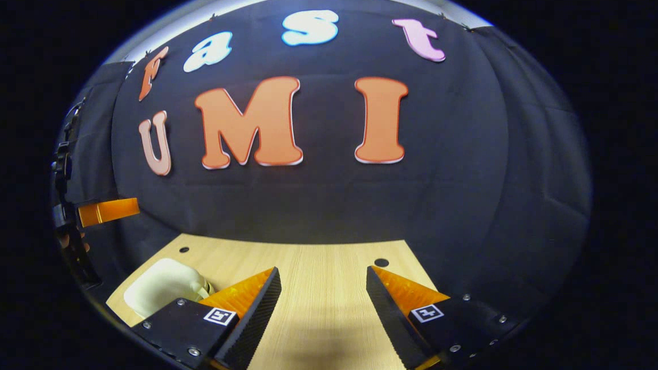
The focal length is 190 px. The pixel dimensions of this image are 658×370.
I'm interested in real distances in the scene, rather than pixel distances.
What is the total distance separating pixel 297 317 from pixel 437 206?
2.146 ft

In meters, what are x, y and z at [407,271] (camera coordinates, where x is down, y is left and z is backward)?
(0.325, -0.274, -0.524)

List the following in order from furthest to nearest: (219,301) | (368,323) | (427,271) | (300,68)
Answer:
(427,271) → (300,68) → (368,323) → (219,301)

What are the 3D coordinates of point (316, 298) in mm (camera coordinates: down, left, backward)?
(364, 31, -433)

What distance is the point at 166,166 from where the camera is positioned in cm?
54.6

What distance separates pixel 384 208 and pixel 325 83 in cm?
50.8

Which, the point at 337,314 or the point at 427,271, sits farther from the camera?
the point at 427,271

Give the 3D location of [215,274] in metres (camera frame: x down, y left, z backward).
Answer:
(0.362, 0.403, -0.498)

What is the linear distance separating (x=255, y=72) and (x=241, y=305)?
0.623m

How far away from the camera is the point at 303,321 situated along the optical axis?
345 mm

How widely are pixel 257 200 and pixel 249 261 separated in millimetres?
269

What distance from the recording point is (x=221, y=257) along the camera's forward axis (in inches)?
23.73

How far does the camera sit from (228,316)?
60mm

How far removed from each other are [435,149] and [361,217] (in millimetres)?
386

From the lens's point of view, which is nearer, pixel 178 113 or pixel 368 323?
pixel 368 323

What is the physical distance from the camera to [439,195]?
2.036ft

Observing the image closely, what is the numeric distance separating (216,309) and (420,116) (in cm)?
66.1

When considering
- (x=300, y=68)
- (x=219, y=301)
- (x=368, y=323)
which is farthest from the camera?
(x=300, y=68)

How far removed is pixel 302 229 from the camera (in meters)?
0.674

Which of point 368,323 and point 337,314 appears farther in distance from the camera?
point 337,314

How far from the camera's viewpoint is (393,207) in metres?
0.639

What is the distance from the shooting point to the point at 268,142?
530 mm

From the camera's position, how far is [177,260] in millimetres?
530
